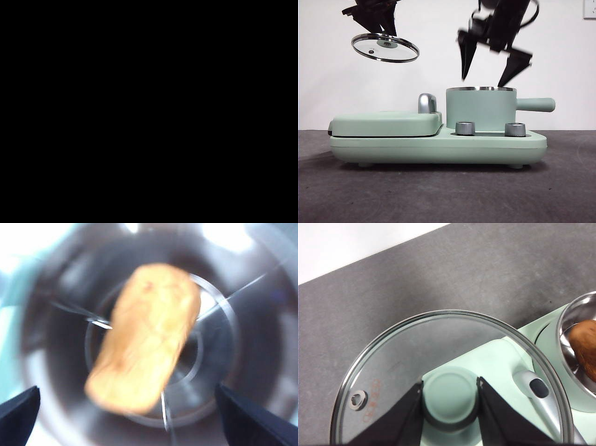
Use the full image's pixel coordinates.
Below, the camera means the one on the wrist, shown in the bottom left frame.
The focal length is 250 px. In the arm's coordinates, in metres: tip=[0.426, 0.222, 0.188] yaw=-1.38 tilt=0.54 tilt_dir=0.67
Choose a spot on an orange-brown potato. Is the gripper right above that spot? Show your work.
Orange-brown potato: pixel (142, 361)
Spot straight below the gripper: (134, 391)
Gap right in the image ≈ 0.004 m
Gap up in the image ≈ 0.016 m
Image right, in the arm's axes = (cos(yaw), sin(yaw)) = (cos(-1.38), sin(-1.38)) = (0.190, -0.982)
Image up, in the arm's axes = (-sin(yaw), cos(yaw)) = (0.982, 0.190)
Move = gap right · image right + gap up · image up = 0.004 · (0.190, -0.982) + 0.016 · (0.982, 0.190) = (0.016, -0.001) m
Target = tip + move = (0.426, 0.222) + (0.016, -0.001) = (0.442, 0.221) m
Length of the move = √(0.016² + (-0.001)²) = 0.016 m
Lined up (within 0.02 m)? 0.016 < 0.02, so yes
